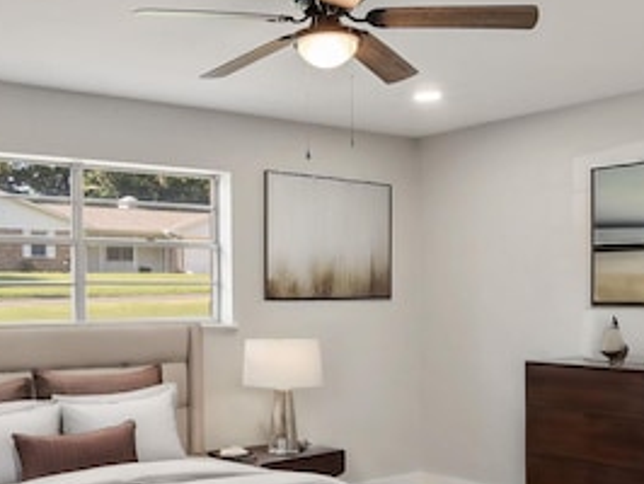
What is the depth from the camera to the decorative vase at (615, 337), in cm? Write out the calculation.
Edges: (611, 317), (626, 358)
Physical size across the line of sight ≈ 24.4 cm
Apparent size = √((626 - 611)² + (358 - 317)²) = 44 px
Focal length ≈ 840 px
Distance from the camera = focal length × physical size / apparent size = 840 × 24.4 / 44 = 465.8 cm
